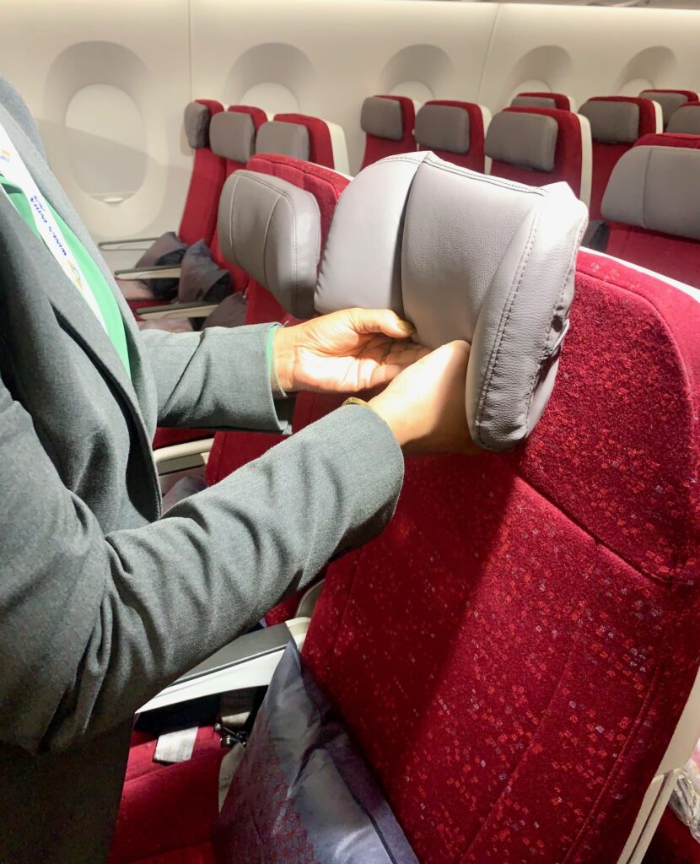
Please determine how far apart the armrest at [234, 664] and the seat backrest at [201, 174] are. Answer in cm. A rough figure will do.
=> 231 cm
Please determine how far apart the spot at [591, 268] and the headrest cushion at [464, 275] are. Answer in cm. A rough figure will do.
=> 12 cm
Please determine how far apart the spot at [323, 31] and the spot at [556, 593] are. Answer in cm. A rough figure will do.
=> 355 cm
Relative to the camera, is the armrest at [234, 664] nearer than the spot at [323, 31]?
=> Yes
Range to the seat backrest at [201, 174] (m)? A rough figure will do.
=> 3.00 m
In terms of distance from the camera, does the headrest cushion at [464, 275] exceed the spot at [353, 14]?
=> No
